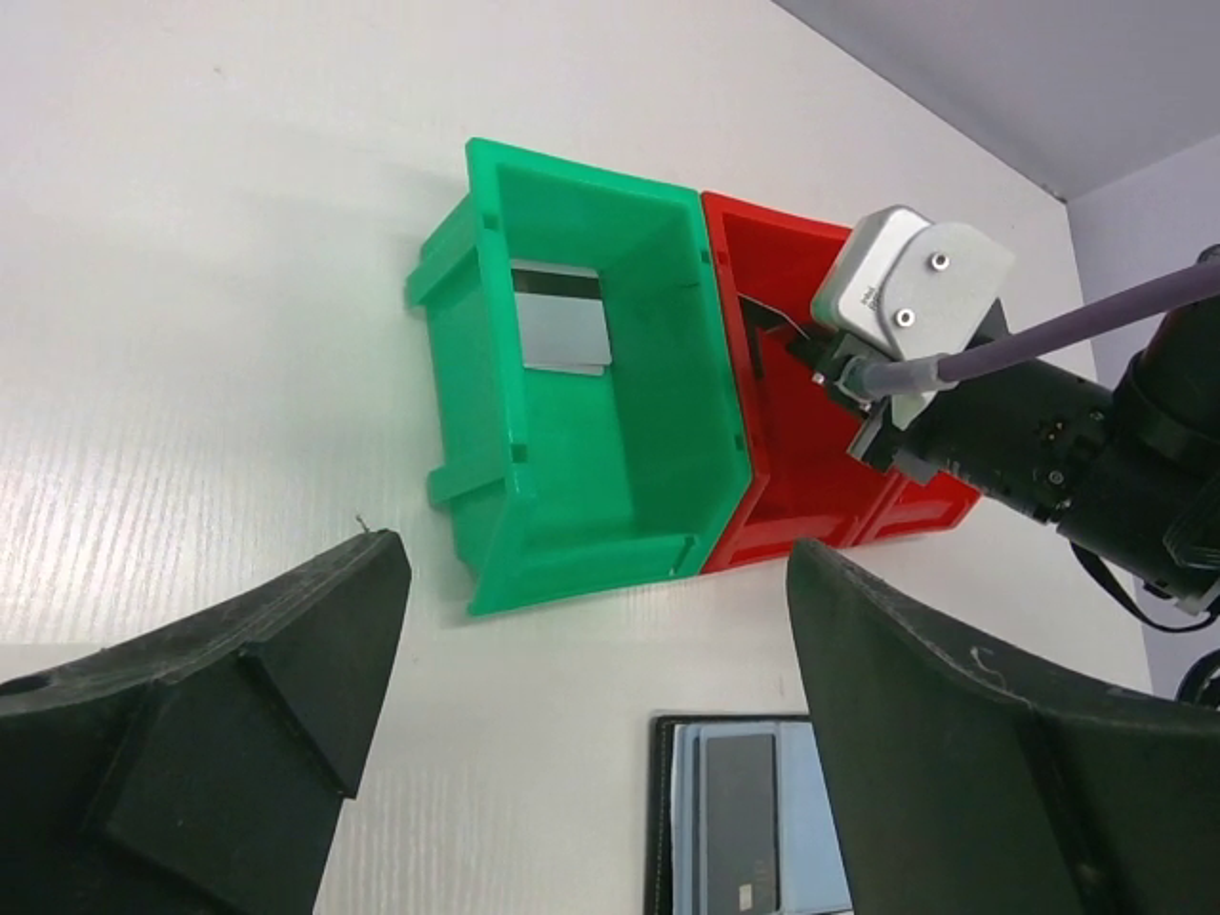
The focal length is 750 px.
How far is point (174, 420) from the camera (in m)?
0.274
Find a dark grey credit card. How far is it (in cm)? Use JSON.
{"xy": [738, 811], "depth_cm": 37.1}
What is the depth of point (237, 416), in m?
0.287
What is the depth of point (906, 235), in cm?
22.5
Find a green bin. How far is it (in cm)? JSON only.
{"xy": [582, 485], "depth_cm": 36.6}
